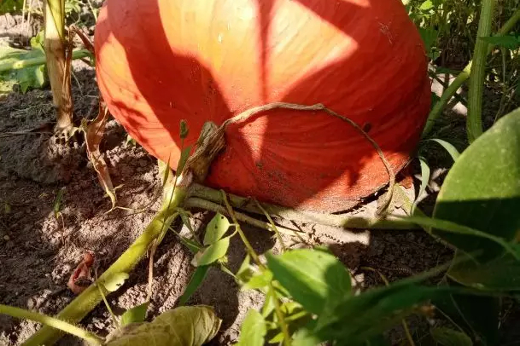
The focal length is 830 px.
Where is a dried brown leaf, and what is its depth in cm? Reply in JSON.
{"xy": [96, 152], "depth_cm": 104.4}
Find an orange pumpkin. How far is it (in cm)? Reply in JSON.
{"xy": [266, 53], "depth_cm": 87.2}
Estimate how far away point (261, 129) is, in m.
0.920
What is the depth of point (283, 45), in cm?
87.0
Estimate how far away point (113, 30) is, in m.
0.951
